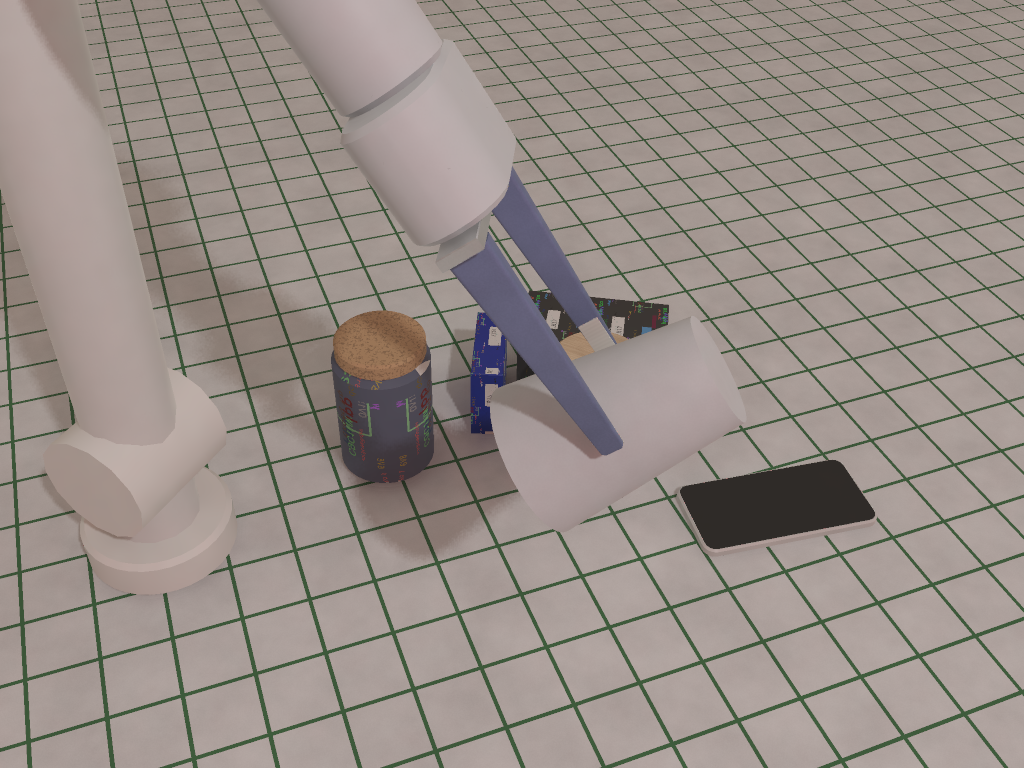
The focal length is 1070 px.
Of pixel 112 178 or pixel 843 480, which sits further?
pixel 843 480

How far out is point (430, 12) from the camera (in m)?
1.627

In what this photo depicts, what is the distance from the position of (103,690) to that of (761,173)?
92.6 cm

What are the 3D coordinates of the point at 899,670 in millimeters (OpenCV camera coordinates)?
(278, 206, 767)

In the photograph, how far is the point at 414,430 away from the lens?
86.0 centimetres

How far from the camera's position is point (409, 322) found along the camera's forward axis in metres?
0.848

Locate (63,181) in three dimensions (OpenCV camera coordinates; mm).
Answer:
(-249, -113, 594)

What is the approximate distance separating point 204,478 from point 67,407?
196 millimetres

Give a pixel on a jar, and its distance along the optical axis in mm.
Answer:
(383, 396), 822 mm

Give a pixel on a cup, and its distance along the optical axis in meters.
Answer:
[645,404], 0.500 meters

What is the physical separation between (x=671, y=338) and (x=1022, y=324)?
720mm

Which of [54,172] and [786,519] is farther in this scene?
[786,519]

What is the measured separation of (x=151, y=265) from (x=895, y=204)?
837mm

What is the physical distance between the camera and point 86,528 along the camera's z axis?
80.5 cm

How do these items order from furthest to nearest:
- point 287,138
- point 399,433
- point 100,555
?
point 287,138, point 399,433, point 100,555

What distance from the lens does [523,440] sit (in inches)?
20.28

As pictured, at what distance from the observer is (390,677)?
0.754 m

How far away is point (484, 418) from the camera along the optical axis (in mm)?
927

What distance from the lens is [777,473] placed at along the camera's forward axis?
90.1cm
